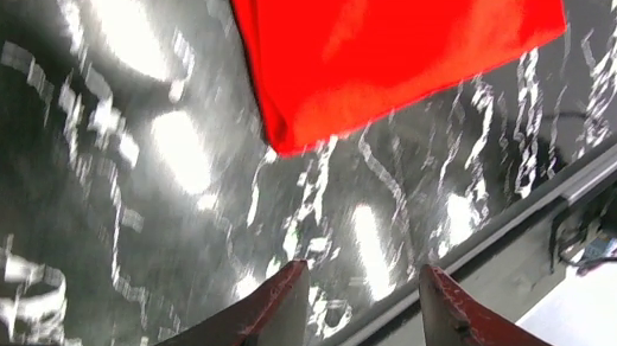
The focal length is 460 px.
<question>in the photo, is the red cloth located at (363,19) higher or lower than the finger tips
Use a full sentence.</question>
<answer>The red cloth located at (363,19) is higher in the photo.</answer>
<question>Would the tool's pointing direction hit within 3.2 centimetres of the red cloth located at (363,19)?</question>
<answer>yep</answer>
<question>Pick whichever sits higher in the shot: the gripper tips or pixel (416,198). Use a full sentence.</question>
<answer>In the shot, pixel (416,198) appears higher than the gripper tips.</answer>
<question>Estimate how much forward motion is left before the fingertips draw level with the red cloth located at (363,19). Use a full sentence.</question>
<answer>Along the tool axis, the red cloth located at (363,19) sits beyond the tool tip by 14.0 centimetres.</answer>
